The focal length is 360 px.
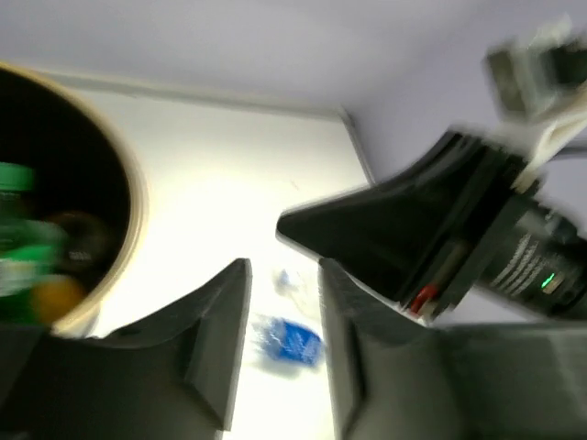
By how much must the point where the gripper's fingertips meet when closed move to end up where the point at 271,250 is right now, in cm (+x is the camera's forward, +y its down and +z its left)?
(52.4, 3.2, 4.1)

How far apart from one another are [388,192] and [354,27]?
632 mm

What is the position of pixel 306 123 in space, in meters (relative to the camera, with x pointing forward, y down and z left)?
(0.885, -0.251, -0.026)

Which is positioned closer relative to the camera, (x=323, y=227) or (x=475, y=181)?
(x=475, y=181)

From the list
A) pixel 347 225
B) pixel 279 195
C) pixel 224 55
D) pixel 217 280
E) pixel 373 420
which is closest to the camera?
pixel 373 420

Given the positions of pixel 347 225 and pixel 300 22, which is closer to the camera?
pixel 347 225

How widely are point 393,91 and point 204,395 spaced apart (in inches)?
37.08

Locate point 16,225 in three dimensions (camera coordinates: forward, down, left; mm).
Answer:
(269, 1, 212)

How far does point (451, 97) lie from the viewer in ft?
2.58

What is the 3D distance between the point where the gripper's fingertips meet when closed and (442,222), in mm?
84

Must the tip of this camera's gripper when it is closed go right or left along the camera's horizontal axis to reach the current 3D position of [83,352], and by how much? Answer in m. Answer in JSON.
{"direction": "left", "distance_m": 0.019}

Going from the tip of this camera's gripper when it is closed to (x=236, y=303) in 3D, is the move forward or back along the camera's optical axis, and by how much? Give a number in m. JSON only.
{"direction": "back", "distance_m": 0.032}

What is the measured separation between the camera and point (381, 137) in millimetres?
944

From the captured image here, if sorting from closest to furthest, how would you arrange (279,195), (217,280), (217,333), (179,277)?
(217,333)
(217,280)
(179,277)
(279,195)

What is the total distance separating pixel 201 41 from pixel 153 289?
42.1cm

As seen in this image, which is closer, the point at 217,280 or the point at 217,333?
the point at 217,333

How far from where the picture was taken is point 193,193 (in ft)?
2.06

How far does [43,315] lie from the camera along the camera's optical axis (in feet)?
1.06

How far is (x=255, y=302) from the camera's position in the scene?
2.009 feet

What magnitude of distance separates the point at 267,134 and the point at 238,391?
0.52m

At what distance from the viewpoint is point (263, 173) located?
29.06 inches

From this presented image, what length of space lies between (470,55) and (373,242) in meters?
0.74

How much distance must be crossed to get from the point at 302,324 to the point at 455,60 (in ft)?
2.11

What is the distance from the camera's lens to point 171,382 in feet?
0.20

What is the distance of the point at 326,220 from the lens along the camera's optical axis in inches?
7.60

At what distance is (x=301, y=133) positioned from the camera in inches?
33.68

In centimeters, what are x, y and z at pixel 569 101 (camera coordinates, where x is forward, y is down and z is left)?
(16.7, -5.8, -12.9)
